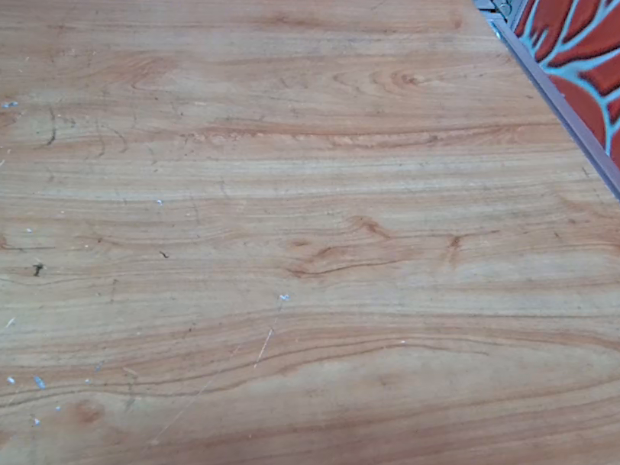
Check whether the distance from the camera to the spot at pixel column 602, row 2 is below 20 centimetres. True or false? False.
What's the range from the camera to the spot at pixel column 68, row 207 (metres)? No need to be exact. Close to 0.22 metres.
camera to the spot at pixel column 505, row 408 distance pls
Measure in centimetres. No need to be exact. Close to 19 centimetres.
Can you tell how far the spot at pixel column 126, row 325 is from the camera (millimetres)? I'd estimate 190 millimetres.
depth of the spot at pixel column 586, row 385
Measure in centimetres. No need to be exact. 21 centimetres, roughly.
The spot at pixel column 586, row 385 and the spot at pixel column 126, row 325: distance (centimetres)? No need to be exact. About 18 centimetres apart.
